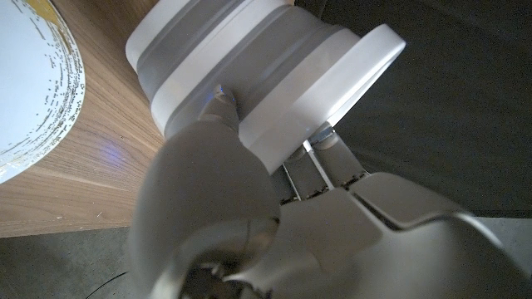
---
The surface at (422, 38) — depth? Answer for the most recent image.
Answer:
386 millimetres.
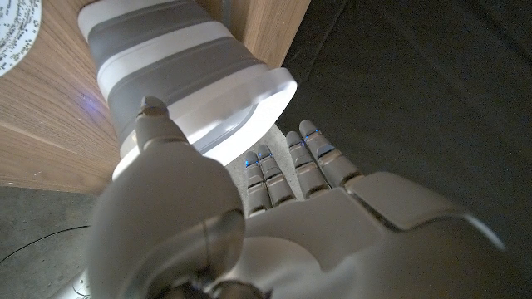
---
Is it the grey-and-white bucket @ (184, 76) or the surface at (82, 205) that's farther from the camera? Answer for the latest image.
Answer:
The surface at (82, 205).
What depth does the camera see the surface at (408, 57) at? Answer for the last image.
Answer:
378 millimetres.
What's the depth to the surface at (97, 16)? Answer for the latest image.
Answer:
196 millimetres.
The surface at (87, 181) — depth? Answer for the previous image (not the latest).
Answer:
325 millimetres.
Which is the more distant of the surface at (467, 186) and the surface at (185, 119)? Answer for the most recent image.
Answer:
The surface at (467, 186).
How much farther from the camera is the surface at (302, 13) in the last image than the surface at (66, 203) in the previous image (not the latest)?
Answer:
170 millimetres.
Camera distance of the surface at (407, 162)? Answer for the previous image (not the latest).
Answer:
686 millimetres.
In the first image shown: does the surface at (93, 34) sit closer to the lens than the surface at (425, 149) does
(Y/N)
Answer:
Y.
